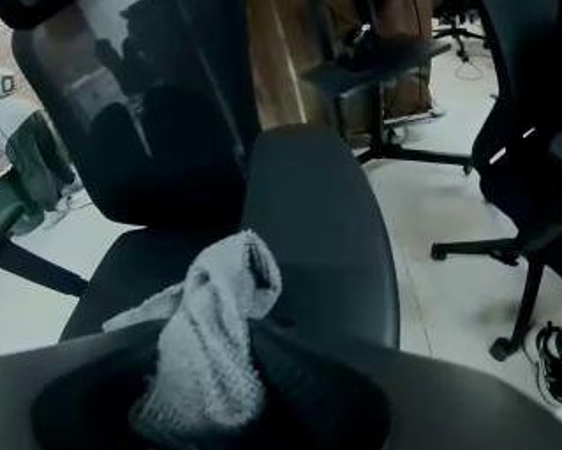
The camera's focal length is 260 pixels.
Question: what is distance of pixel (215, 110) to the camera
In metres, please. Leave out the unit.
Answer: 0.397

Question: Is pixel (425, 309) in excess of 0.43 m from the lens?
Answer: yes

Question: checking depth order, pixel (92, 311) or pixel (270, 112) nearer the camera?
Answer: pixel (92, 311)

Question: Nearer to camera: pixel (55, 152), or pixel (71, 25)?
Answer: pixel (71, 25)

